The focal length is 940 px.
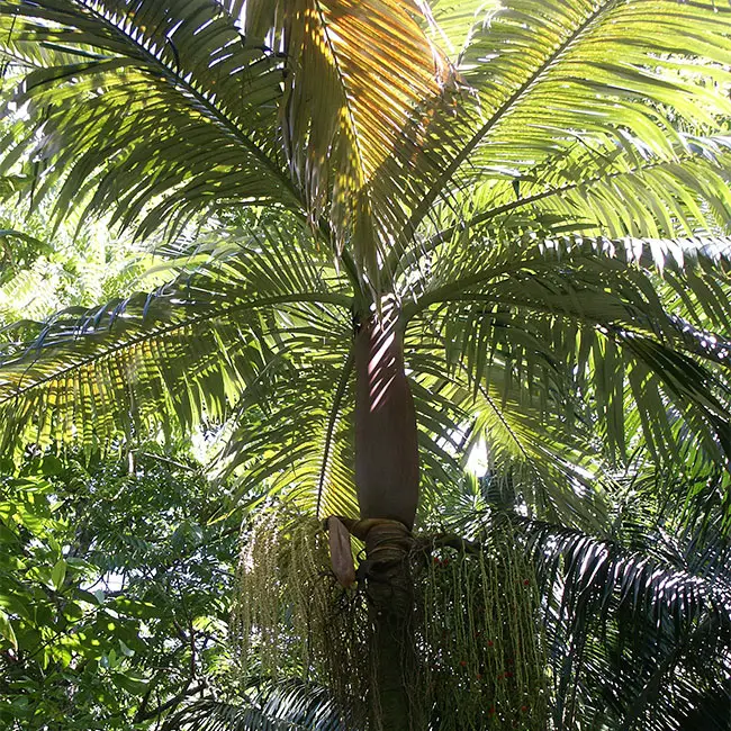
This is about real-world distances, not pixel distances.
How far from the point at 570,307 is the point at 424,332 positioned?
896 millimetres

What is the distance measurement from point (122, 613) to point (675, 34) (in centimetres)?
312

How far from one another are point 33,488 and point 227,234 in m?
1.78

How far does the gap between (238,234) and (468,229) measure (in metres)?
1.37

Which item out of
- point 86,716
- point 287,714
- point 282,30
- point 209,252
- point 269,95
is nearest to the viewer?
point 282,30

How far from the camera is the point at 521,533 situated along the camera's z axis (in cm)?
359

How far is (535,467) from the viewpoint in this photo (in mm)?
5102

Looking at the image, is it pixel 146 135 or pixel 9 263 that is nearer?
pixel 146 135

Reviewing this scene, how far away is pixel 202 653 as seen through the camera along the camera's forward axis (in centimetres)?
876

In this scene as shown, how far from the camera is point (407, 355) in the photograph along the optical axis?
14.8ft

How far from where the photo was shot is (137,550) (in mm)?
8234

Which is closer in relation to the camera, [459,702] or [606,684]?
[459,702]

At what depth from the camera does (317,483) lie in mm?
4980

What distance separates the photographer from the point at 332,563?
10.9ft

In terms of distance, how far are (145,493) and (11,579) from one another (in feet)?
15.4

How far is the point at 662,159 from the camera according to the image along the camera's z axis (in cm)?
389

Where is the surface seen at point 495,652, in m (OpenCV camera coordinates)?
(0.43, 0.95, 3.11)

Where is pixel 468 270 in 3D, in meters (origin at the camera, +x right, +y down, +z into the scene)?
(0.41, -0.38, 3.74)

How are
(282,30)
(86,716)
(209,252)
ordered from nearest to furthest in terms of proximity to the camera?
(282,30)
(86,716)
(209,252)

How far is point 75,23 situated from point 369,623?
7.28 feet

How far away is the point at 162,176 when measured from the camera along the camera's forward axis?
3.67 m

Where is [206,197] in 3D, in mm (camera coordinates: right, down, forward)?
(-631, -667, 3734)
